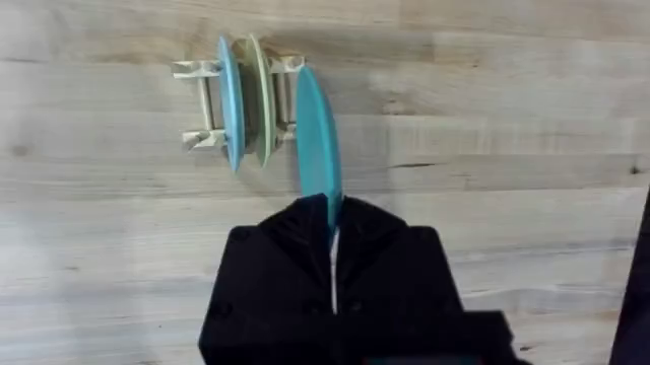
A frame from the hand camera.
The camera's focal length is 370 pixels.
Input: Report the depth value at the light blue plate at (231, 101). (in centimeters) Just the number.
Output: 27.1
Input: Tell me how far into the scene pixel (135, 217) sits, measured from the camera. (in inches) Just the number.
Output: 15.4
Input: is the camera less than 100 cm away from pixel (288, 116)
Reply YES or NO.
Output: YES
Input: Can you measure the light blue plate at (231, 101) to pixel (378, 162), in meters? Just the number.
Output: 0.204
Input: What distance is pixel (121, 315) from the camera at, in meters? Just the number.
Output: 0.414
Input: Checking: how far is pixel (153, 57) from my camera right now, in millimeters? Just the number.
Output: 360
